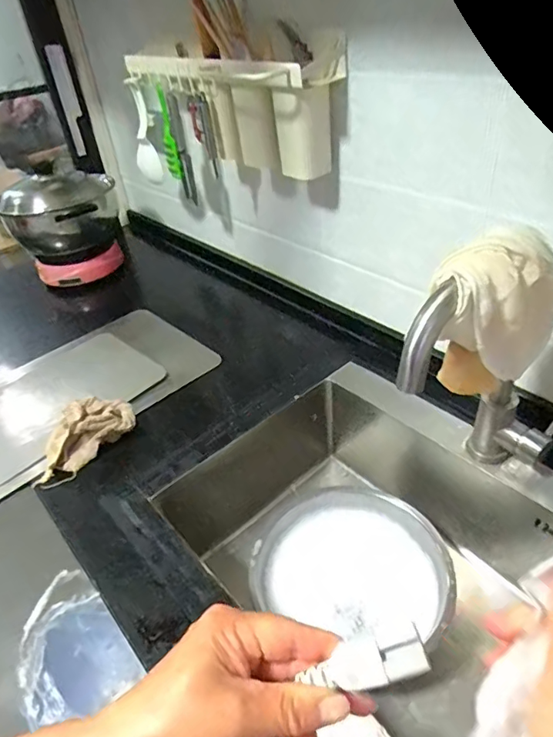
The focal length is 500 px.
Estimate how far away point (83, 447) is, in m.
0.71
